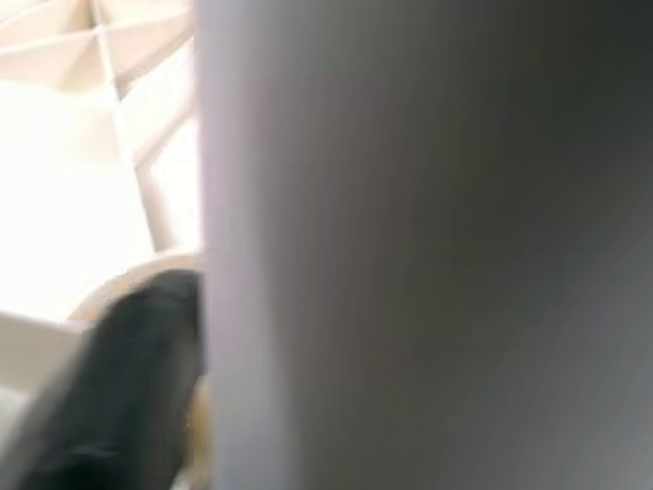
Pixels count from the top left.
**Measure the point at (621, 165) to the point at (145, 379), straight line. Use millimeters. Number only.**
56

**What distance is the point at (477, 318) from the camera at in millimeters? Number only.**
60

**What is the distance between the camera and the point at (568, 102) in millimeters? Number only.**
49

